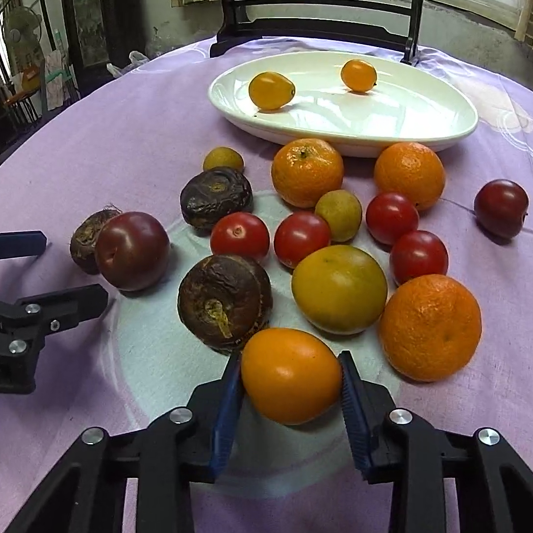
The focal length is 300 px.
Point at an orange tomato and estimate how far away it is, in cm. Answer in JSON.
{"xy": [291, 375], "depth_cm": 9.5}
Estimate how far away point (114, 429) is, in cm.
10.9
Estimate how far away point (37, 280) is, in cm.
15.9
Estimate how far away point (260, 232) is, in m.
0.141
